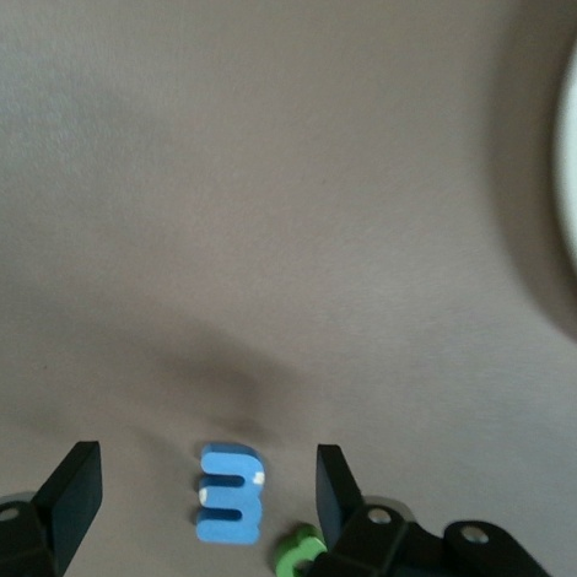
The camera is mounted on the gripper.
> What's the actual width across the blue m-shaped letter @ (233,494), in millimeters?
23 mm.
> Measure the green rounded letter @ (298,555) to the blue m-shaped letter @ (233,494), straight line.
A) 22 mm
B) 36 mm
B)
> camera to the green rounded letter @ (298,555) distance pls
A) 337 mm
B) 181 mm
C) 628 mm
B)
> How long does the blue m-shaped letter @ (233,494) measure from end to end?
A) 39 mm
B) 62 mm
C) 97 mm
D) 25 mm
A)
